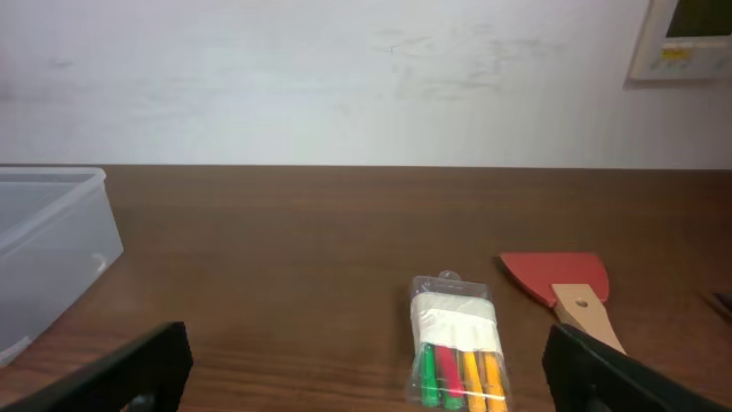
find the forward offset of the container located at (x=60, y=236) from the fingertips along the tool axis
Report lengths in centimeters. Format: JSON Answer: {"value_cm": 20.8}
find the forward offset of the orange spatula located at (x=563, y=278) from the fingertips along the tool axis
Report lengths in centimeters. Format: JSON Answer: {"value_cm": 21.9}
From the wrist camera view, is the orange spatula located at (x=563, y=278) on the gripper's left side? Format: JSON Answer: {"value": false}
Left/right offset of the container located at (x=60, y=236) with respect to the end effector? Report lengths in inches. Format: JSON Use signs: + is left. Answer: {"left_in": 10.5}
